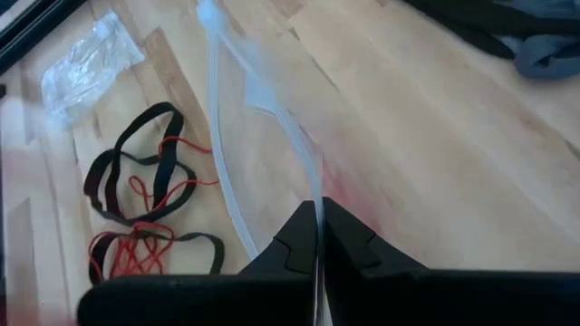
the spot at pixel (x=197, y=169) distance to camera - 30.0 cm
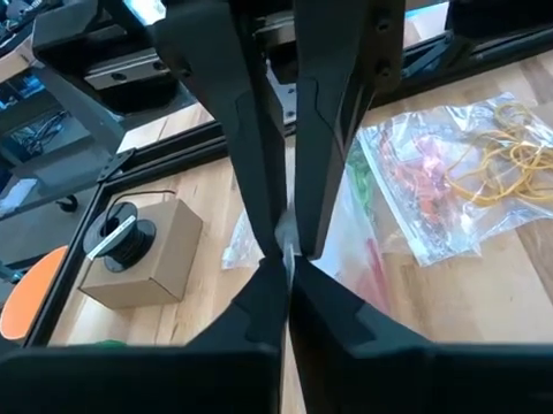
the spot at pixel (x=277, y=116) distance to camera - 13.6 cm
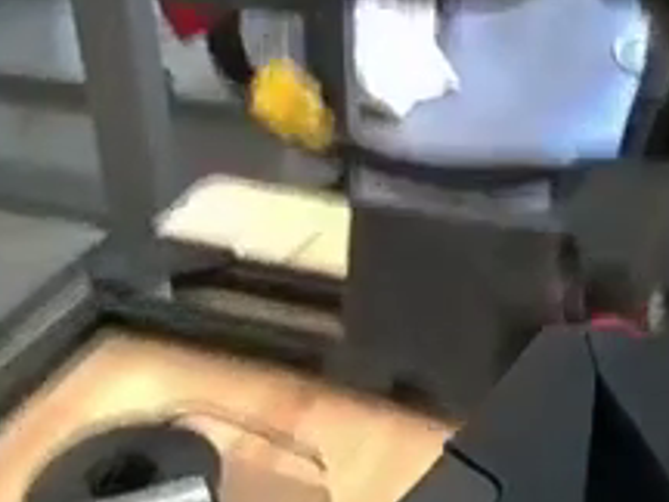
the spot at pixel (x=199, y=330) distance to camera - 57.7 cm
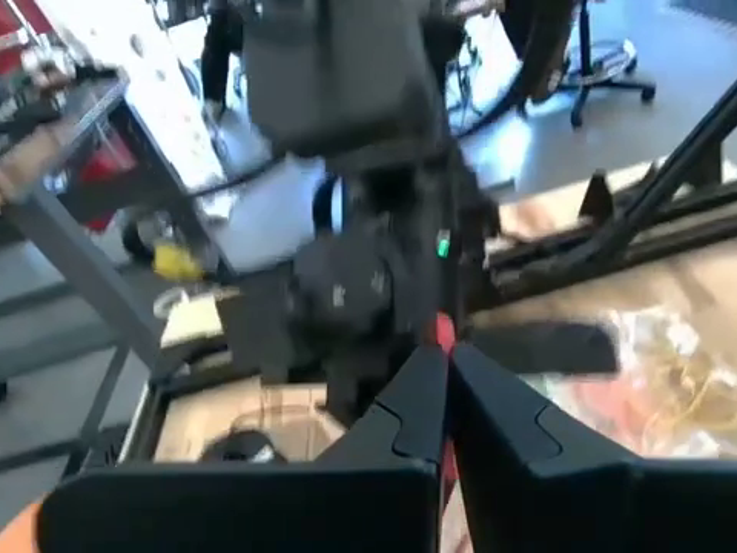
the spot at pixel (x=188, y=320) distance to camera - 68.2 cm
